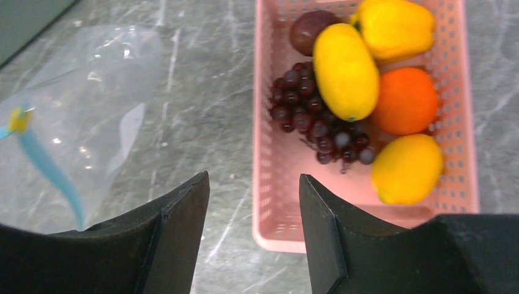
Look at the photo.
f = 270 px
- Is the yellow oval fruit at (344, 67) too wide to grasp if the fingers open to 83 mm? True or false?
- false
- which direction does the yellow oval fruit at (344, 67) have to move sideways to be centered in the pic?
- left
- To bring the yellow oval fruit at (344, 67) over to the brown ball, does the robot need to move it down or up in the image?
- up
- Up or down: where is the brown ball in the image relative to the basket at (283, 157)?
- up
